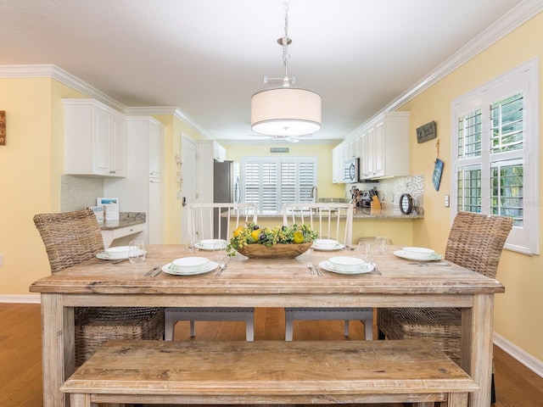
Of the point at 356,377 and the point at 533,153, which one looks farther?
the point at 533,153

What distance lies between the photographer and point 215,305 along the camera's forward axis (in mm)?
1399

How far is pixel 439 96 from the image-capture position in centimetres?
318

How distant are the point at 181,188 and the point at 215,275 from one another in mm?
3590

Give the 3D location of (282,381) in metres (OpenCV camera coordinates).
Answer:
(0.04, 0.65, 1.17)

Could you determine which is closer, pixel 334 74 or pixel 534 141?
pixel 534 141

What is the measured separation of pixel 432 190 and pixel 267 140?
13.6 ft

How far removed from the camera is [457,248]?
1924 mm

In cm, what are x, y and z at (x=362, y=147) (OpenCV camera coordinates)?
(141, -86, 492)

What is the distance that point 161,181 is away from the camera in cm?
449

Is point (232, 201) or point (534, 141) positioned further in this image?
point (232, 201)

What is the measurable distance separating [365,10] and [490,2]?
2.55ft

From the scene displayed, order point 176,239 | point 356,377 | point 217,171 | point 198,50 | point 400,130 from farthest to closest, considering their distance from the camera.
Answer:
1. point 217,171
2. point 176,239
3. point 400,130
4. point 198,50
5. point 356,377

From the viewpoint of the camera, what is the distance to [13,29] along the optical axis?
7.79 feet

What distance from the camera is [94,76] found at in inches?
130

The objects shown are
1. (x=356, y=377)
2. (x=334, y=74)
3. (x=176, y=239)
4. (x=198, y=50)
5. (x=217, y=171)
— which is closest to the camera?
(x=356, y=377)

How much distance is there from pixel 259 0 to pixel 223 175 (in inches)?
156

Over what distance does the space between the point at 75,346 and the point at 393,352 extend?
1504 millimetres

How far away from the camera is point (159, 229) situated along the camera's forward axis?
172 inches

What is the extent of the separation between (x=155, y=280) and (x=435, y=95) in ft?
10.5

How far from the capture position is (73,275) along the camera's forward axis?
1472 mm

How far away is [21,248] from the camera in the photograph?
3.20 m

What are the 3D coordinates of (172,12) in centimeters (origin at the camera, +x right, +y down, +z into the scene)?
(-66, -128, 213)
